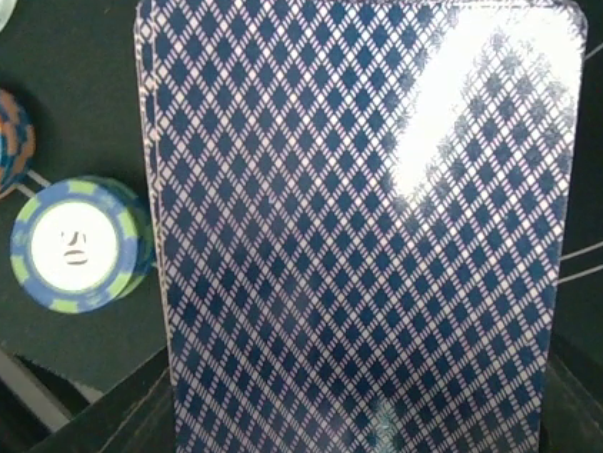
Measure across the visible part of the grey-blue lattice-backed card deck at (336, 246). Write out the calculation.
Physical size ~ 5.3 cm
Endpoints: (158, 241), (559, 254)
Apparent size = sqrt((559 - 158)**2 + (254 - 241)**2) = 401 px
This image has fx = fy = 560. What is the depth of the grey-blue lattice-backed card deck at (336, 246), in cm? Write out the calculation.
Distance from the camera = focal length * physical size / apparent size = 560 * 5.3 / 401 = 7.4 cm
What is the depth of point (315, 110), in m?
0.074
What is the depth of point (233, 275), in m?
0.075
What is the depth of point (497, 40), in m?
0.073
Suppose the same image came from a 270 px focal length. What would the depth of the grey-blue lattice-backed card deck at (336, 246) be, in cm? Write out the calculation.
Distance from the camera = focal length * physical size / apparent size = 270 * 5.3 / 401 = 3.6 cm
